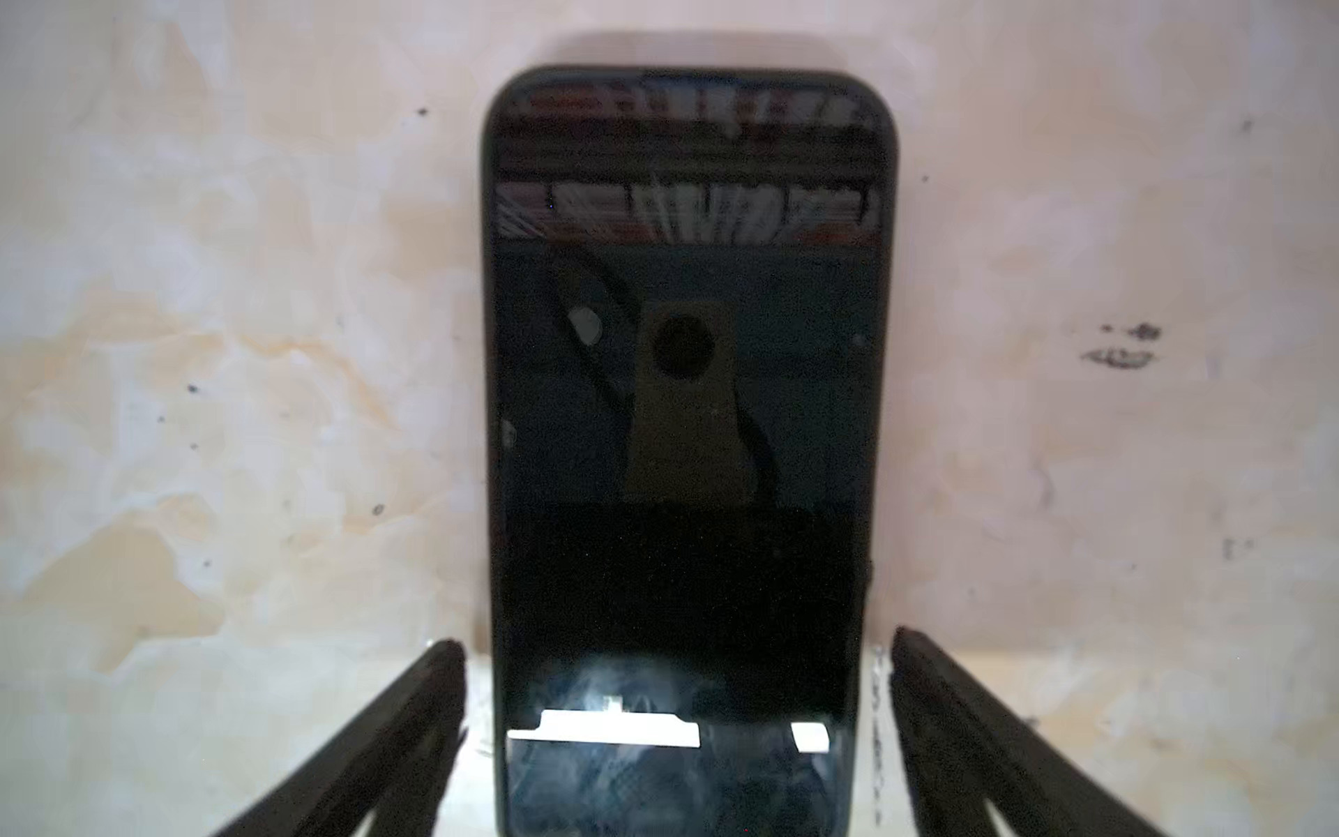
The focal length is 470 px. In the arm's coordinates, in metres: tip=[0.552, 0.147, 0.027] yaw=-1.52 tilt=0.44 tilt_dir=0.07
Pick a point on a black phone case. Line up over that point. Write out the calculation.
Black phone case: pixel (684, 406)
Where the gripper would land: (672, 673)
Error right in the image ≈ 0.003 m
Error up in the image ≈ 0.051 m
Image right, in the arm's axes = (cos(yaw), sin(yaw)) = (cos(-1.52), sin(-1.52)) = (0.051, -0.999)
Image up, in the arm's axes = (-sin(yaw), cos(yaw)) = (0.999, 0.051)
Move = error right × image right + error up × image up = 0.003 × (0.051, -0.999) + 0.051 × (0.999, 0.051) = (0.051, 0.000) m
Target = tip + move = (0.552, 0.147) + (0.051, 0.000) = (0.603, 0.147) m
Length of the move = √(0.051² + 0.000²) = 0.051 m
Already lined up (within 0.02 m)? 0.051 ≥ 0.02, so no
